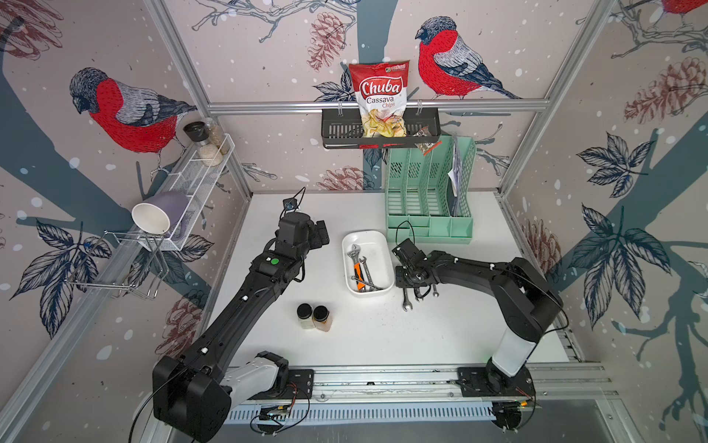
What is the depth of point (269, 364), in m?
0.63
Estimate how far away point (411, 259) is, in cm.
74.3
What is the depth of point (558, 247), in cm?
94.2
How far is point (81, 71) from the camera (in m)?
0.56
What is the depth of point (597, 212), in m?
0.78
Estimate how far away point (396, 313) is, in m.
0.88
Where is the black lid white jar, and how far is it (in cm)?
(198, 131), 79.2 cm
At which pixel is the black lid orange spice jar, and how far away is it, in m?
(322, 320), 0.773 m
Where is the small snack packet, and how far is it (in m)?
(425, 147), 0.915 m
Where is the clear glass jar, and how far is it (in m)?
(216, 134), 0.864 m
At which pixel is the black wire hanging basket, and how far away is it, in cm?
(341, 127), 96.5 cm
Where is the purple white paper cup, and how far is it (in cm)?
(155, 215), 62.0 cm
